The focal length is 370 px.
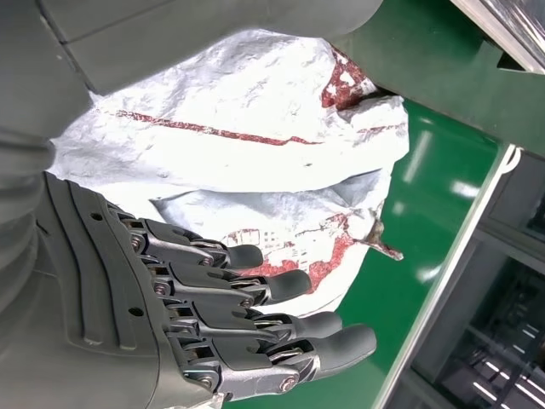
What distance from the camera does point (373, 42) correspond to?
0.919 ft

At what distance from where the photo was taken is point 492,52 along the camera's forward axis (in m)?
0.396

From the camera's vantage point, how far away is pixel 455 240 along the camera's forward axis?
30.25 inches

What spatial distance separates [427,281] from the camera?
0.800 meters

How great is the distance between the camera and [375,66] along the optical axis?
0.962 feet

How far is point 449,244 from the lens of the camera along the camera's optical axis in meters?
0.768

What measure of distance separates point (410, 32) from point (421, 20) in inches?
0.69

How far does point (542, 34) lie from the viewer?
0.870 feet

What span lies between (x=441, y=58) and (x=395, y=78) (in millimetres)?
70

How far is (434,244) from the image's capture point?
0.764 m

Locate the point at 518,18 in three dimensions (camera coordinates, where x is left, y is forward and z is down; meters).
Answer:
(-0.159, 0.228, -0.120)

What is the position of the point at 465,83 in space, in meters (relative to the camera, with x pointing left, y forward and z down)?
(-0.210, 0.388, -0.131)
